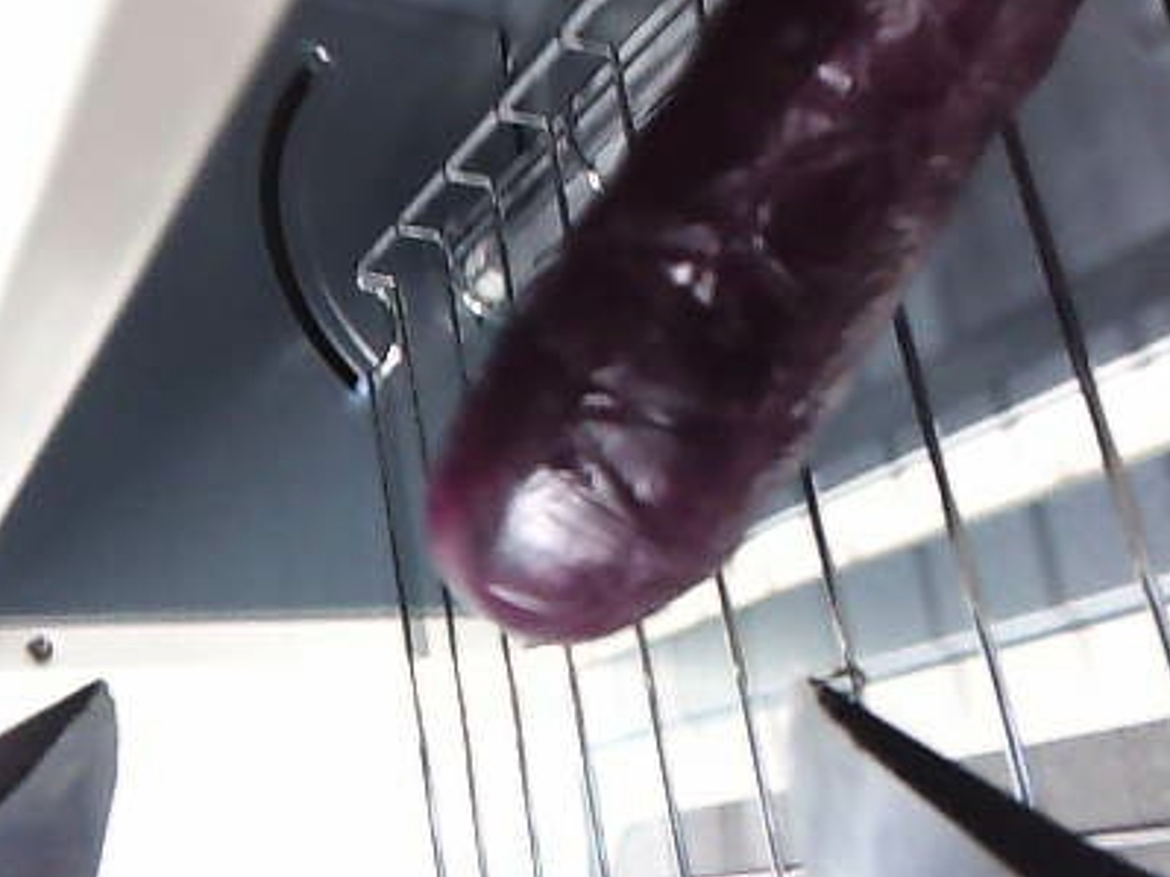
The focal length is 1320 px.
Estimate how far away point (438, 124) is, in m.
0.318
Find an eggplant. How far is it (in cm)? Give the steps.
Position in the image: (769, 230)
Edges: (672, 93), (924, 243)
Span in pixels = √((924 - 672)² + (243 - 93)²) = 293 px
Physical span ≈ 3.3 cm
Depth = focal length · physical span / span in pixels = 1320 · 3.3 / 293 = 14.9 cm
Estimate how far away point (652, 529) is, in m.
0.153
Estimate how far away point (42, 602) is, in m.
0.292
